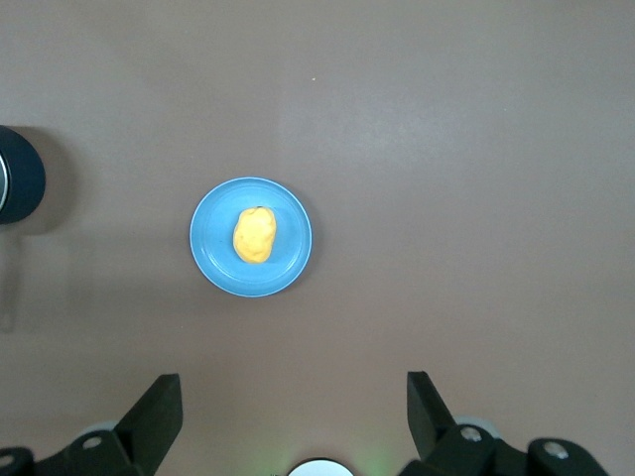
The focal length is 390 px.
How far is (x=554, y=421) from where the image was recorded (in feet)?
2.328

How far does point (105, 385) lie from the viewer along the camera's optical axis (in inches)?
26.98

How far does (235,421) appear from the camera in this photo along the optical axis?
70.1cm

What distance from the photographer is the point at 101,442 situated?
0.103 metres

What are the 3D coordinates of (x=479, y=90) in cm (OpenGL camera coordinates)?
(25.5, 23.8, -60.9)

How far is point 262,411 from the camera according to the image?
0.698m

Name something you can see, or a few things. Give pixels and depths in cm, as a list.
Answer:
- plate (289,269): 64.0 cm
- potato (255,235): 59.6 cm

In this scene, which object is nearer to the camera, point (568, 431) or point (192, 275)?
point (192, 275)

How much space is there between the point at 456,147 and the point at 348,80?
0.672 feet

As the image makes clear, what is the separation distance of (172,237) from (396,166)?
1.284 feet

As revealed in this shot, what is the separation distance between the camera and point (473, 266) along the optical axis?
65.7 centimetres

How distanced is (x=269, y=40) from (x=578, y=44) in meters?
0.487

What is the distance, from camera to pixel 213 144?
24.36 inches

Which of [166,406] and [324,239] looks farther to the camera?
[324,239]

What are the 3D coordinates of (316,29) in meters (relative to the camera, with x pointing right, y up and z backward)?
(-0.006, 0.326, -0.591)

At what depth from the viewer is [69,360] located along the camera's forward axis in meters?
0.677

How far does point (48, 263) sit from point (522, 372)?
0.856 metres
